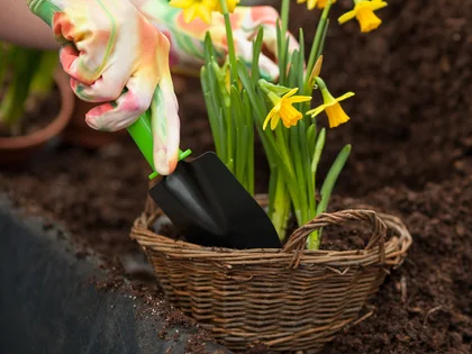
**What's the span of the woven basket rim near 259,255 along its longest direction? I need it in centimetres.**
24.4cm

**What would you say the width of the hand trowel near 207,199 is? I need it in centimetres.**
6.7cm

**How far would I have to move to get from the wicker basket near 275,283 to the woven basket rim near 259,255 in a straight line? I need it in centimetres.**
3.6cm

